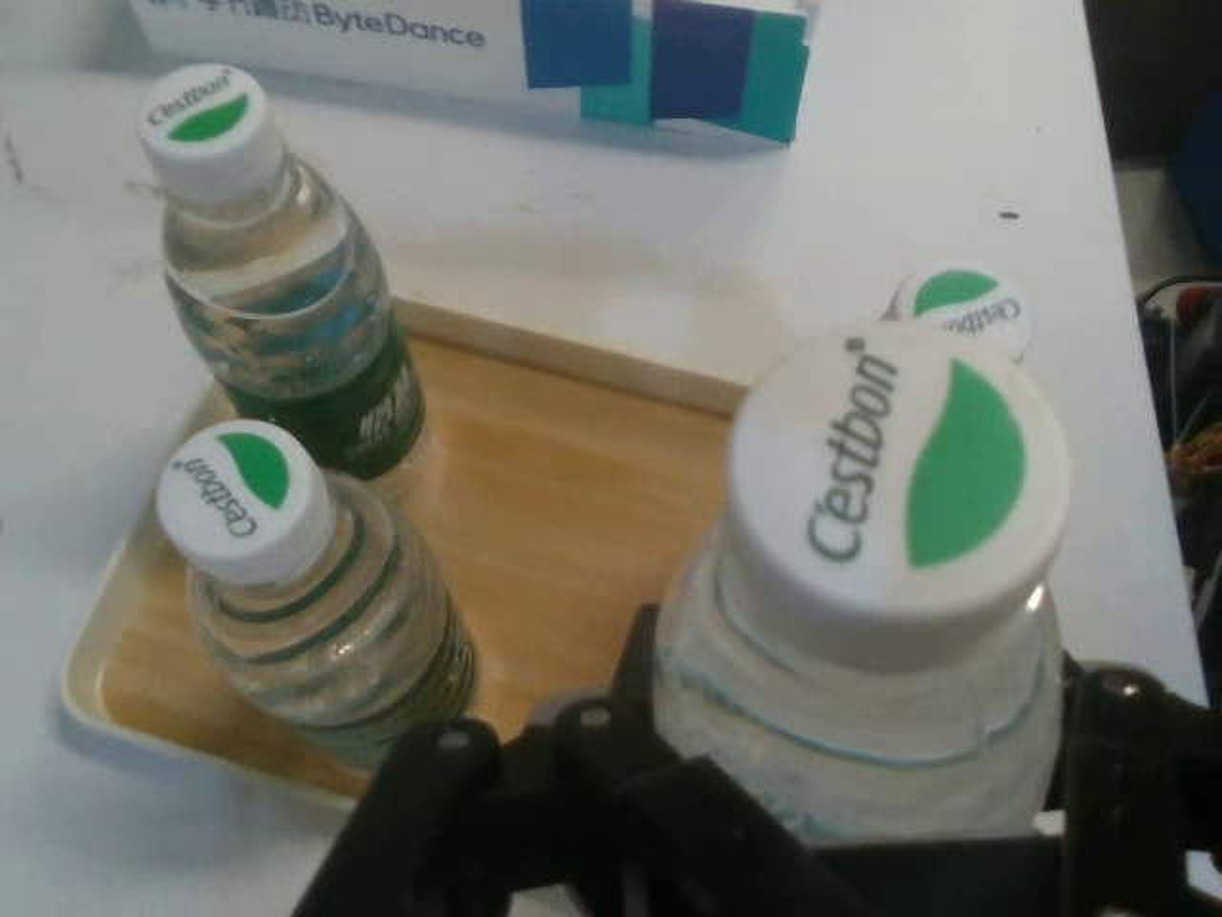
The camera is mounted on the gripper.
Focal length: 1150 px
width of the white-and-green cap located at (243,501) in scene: 3.1 cm
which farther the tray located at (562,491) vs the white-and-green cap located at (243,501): the tray
